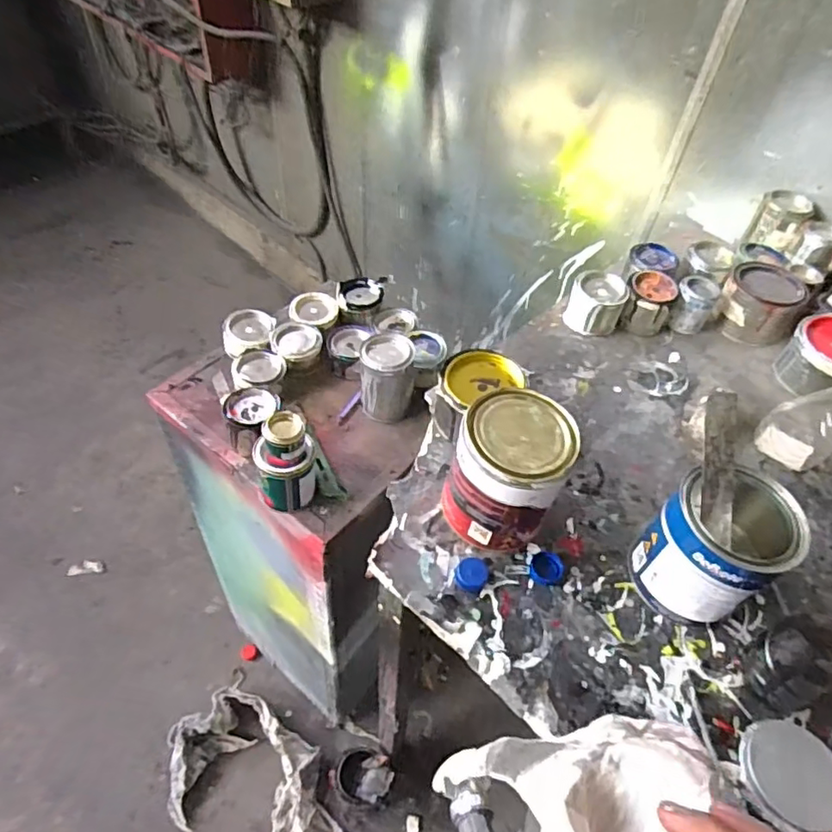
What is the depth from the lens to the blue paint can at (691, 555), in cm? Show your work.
Edges: (655, 609), (781, 484)
True size across the line of sight ≈ 16.8 cm
Size in pixels = √((781 - 655)² + (609 - 484)²) = 177 px
Focal length ≈ 600 px
Depth = focal length × true size / size in pixels = 600 × 16.8 / 177 = 56.9 cm
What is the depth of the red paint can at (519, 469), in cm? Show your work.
Edges: (540, 393), (468, 544)
True size across the line of sight ≈ 16.5 cm
Size in pixels = √((540 - 468)² + (544 - 393)²) = 167 px
Depth = focal length × true size / size in pixels = 600 × 16.5 / 167 = 59.3 cm
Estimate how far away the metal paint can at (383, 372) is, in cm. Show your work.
Edges: (387, 332), (387, 424)
True size across the line of sight ≈ 12.6 cm
Size in pixels = 424 - 332 = 92 px
Depth = focal length × true size / size in pixels = 600 × 12.6 / 92 = 82.2 cm
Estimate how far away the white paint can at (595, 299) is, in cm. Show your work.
Edges: (607, 272), (584, 336)
True size across the line of sight ≈ 9.3 cm
Size in pixels = √((607 - 584)² + (336 - 272)²) = 68 px
Depth = focal length × true size / size in pixels = 600 × 9.3 / 68 = 82.1 cm
